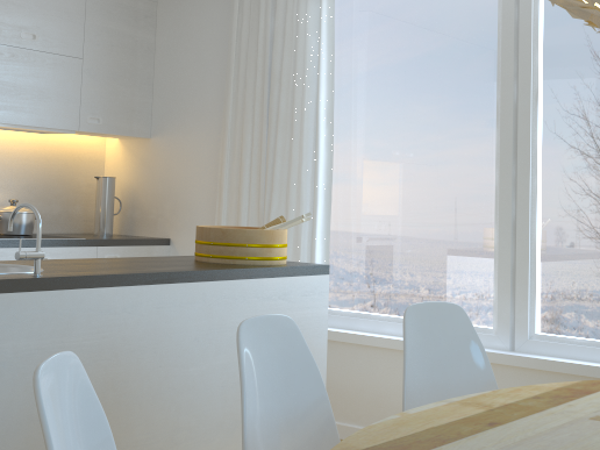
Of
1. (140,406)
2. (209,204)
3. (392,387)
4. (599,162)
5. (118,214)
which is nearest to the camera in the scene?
(140,406)

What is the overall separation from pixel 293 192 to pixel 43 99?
1.46m

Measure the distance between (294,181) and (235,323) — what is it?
6.04 ft

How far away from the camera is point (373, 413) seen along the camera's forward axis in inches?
212

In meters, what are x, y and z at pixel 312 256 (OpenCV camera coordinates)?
(0.06, 0.16, 5.47)

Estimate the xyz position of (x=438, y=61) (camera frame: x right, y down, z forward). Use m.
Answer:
(0.71, -0.84, 5.25)

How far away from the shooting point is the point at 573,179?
4.87 metres

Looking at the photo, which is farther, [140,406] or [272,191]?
[272,191]

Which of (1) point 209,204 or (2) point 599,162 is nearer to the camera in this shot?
(2) point 599,162

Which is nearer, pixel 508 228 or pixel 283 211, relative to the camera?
pixel 508 228

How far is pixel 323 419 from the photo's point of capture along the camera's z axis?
2879mm

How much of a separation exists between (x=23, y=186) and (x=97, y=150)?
63cm

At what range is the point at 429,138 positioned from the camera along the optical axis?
5.29 m

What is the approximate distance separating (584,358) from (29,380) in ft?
8.99

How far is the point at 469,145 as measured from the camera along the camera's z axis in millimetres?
5168

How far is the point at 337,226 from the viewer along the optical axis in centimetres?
561

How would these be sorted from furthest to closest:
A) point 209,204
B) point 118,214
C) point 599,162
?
point 118,214, point 209,204, point 599,162

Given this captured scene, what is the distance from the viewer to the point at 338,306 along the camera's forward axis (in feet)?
18.4

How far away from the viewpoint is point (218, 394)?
374cm

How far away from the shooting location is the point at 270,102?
221 inches

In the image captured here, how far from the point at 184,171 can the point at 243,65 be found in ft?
2.50

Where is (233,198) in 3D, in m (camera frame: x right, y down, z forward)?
(-0.38, -0.15, 5.81)

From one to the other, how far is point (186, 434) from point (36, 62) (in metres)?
2.68
